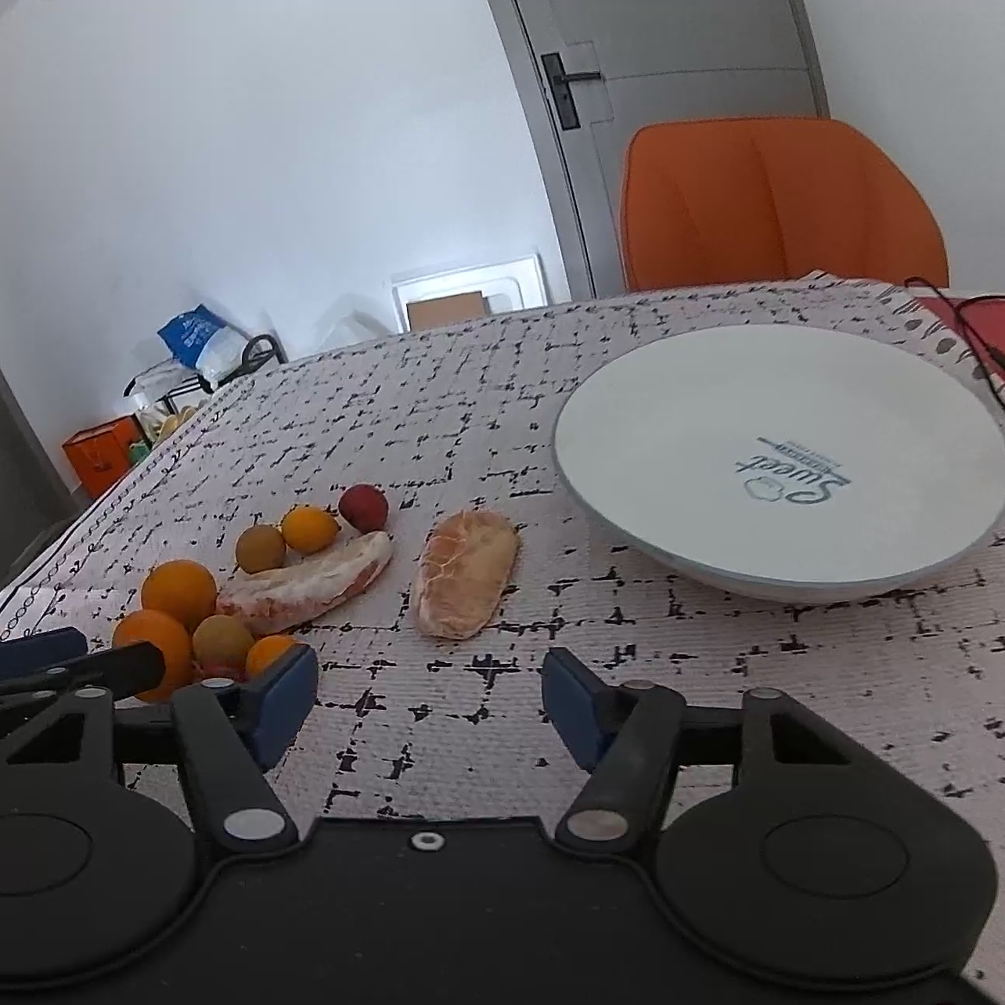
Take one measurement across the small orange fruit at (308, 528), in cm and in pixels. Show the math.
True span ≈ 2.5 cm
Endpoints: (291, 546), (326, 511)
Span in pixels = √((326 - 291)² + (546 - 511)²) = 49 px
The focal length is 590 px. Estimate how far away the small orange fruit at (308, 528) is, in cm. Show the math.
Depth = focal length · true span / span in pixels = 590 · 2.5 / 49 = 30.1 cm
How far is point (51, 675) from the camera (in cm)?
15.2
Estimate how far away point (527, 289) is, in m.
1.61
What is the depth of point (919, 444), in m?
0.19
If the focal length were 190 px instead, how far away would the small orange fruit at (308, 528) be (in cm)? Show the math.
Depth = focal length · true span / span in pixels = 190 · 2.5 / 49 = 9.7 cm
